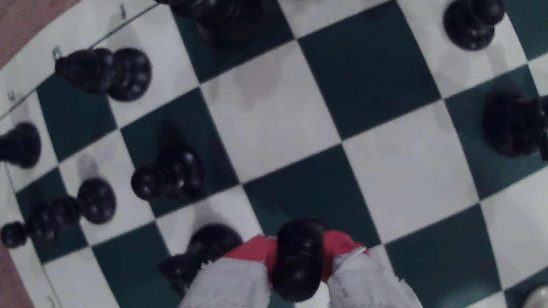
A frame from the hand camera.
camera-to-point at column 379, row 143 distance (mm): 139
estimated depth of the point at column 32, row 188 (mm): 171
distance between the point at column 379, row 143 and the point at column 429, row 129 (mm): 18
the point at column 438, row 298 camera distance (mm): 138
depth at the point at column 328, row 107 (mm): 141
